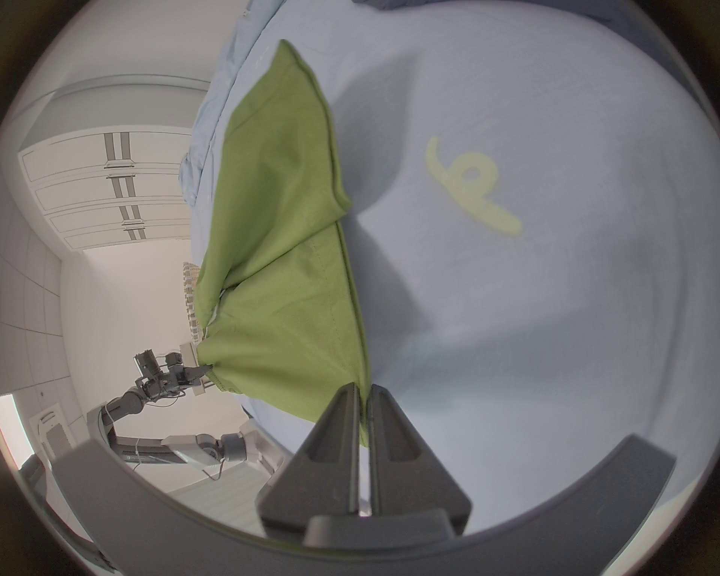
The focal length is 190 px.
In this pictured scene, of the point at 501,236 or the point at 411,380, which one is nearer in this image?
the point at 501,236

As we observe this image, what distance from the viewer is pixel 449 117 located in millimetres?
61

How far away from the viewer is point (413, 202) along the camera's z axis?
0.079 m

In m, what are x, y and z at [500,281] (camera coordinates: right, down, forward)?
(0.051, -0.003, 0.061)

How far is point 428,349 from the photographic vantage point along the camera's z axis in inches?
3.28

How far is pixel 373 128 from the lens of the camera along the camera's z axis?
3.34 inches

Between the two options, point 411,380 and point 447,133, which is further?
point 411,380

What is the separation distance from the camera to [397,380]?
0.317 feet

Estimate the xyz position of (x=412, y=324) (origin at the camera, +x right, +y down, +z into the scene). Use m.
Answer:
(0.024, 0.017, 0.087)

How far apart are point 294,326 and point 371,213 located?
9.0 centimetres

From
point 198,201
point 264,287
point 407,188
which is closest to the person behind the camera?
point 407,188

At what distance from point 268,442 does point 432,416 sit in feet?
1.719

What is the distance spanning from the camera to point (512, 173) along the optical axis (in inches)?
2.03

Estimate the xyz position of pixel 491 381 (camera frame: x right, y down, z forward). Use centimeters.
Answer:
(5.4, 3.8, 6.6)

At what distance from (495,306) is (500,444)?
6.7cm

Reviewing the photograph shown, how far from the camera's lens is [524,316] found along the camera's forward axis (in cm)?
5.6

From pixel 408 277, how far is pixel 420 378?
49 millimetres

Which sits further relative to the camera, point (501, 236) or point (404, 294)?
point (404, 294)

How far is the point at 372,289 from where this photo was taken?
99mm

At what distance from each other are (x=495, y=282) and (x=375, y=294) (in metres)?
0.055

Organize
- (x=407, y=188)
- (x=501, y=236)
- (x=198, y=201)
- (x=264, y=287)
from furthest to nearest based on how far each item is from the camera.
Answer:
1. (x=198, y=201)
2. (x=264, y=287)
3. (x=407, y=188)
4. (x=501, y=236)

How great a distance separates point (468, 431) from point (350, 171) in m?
0.147

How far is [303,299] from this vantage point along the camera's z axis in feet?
0.406
